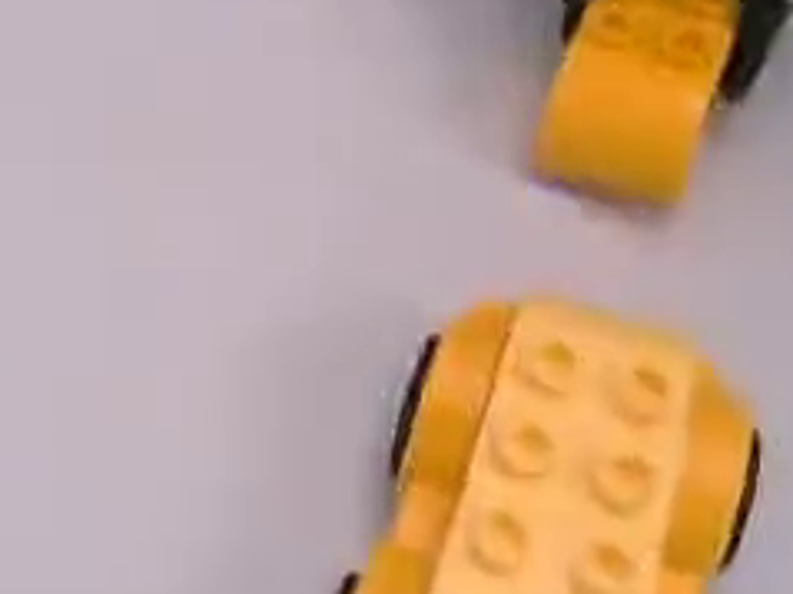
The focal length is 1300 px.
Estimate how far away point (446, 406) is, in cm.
22.0
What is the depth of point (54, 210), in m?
0.282
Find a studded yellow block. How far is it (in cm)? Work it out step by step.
Pixel: (628, 104)
Opposite edges: (565, 56), (713, 106)
Size in pixels = √((713 - 565)² + (106 - 56)²) = 156 px
Real size ≈ 3.2 cm
Depth = focal length · real size / size in pixels = 1300 · 3.2 / 156 = 26.7 cm
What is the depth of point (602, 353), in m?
0.218
